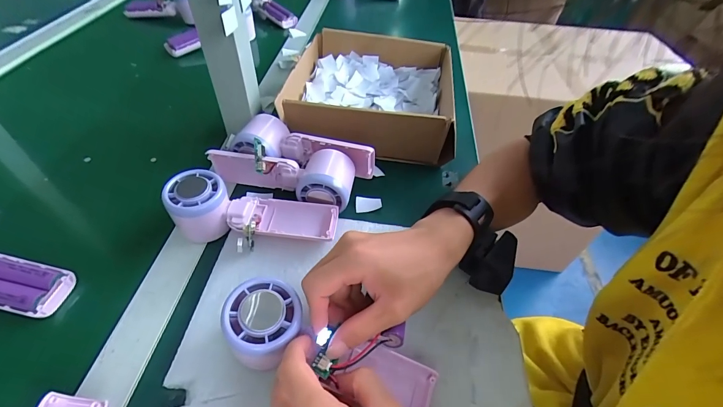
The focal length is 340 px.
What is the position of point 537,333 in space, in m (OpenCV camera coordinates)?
(0.223, 0.164, 0.435)

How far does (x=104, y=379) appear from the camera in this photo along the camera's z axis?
0.864 feet

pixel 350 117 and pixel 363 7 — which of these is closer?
pixel 350 117

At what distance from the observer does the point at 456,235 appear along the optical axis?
28.6 cm

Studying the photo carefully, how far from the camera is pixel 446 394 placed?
0.266 meters

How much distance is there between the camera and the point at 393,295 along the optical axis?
24.5cm

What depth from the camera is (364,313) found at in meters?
0.248

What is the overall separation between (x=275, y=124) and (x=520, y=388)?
0.364 metres

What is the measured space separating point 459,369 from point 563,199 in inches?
7.12

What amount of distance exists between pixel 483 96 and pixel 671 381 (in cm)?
63.4

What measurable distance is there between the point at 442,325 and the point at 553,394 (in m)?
0.172

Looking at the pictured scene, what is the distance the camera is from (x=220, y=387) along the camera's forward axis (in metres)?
0.259

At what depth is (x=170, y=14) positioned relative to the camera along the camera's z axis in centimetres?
66.0

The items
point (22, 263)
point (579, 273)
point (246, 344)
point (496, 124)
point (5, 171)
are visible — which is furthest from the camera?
point (579, 273)

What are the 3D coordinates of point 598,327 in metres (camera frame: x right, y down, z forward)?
(0.195, 0.101, 0.282)

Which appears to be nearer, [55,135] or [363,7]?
[55,135]

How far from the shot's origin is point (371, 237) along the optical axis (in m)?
0.260

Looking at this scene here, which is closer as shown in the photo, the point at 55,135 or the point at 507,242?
the point at 507,242

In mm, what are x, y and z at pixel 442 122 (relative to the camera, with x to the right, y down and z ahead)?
(94, -94, 397)

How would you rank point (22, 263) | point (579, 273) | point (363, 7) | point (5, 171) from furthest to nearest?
point (579, 273), point (363, 7), point (5, 171), point (22, 263)

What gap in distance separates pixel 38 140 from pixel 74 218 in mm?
149

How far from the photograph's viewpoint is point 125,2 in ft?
2.218

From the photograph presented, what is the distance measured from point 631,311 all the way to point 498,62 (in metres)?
0.785
